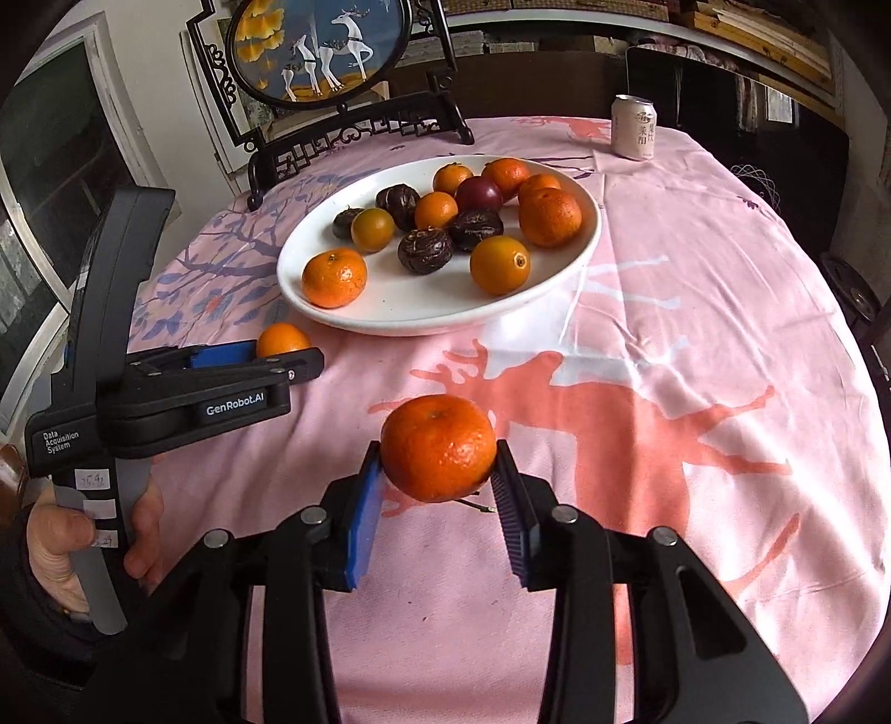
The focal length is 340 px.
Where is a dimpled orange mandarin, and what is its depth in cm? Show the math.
Position in the image: (439, 446)
Opposite edges: (381, 457), (495, 438)
Apparent span = √((495 − 381)² + (457 − 438)²) = 116 px
True span ≈ 3.9 cm
Depth = focal length × true span ÷ apparent span = 340 × 3.9 ÷ 116 = 11.4 cm
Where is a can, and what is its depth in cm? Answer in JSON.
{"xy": [633, 127], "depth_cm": 31.3}
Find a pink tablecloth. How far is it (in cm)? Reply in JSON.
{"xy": [696, 312], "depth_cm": 17.7}
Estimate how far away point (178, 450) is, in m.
0.187
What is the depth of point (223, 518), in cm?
15.2
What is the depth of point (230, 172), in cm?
113.3
